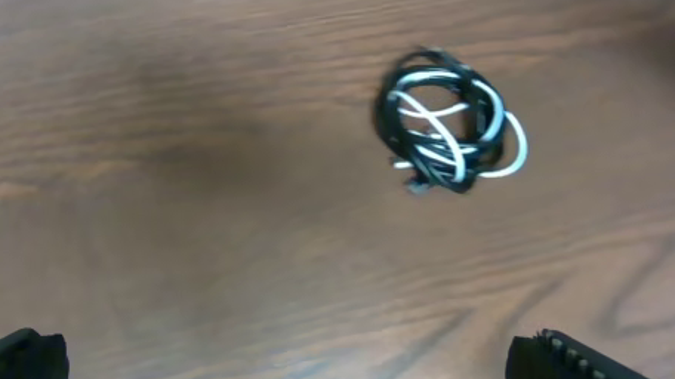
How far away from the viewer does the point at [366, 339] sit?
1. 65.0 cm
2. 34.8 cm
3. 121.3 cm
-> 2
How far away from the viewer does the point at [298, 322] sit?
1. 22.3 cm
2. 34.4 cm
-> 2
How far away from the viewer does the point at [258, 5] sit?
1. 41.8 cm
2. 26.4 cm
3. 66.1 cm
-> 1
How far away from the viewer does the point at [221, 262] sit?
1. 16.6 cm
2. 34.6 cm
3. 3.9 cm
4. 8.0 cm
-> 2
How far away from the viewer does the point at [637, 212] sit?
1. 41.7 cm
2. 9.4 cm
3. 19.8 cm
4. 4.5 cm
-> 1
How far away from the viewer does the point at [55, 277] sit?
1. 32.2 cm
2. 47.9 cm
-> 1
